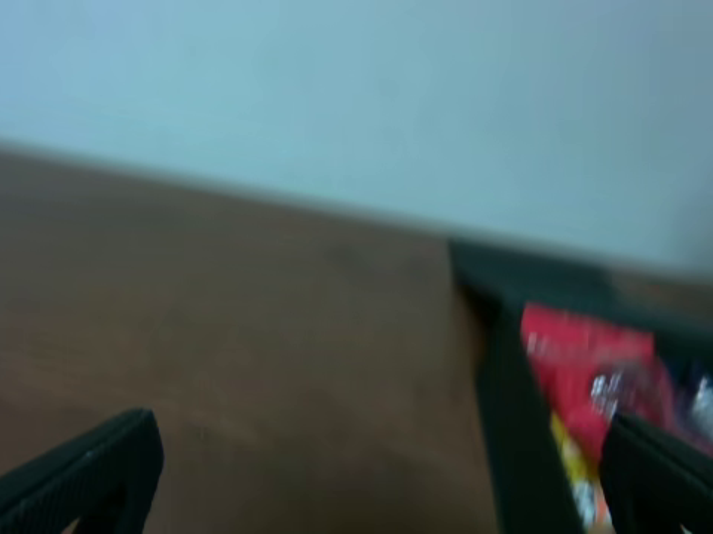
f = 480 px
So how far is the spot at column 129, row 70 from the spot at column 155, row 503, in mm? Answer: 471
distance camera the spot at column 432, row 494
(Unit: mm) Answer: 296
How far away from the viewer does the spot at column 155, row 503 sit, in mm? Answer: 266
